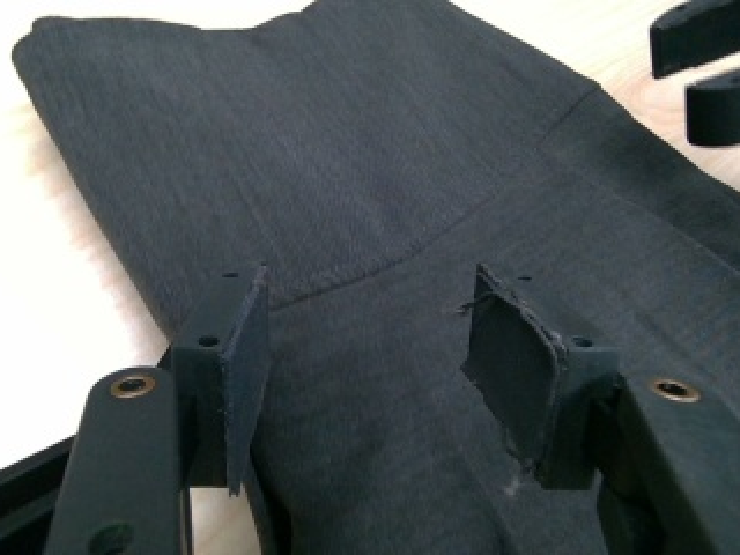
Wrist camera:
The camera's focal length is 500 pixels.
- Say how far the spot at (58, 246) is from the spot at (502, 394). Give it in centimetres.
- 14.3 centimeters or so.
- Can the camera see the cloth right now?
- Yes
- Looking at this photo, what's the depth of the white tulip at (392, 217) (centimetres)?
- I can't tell, because I don't see any white tulip.
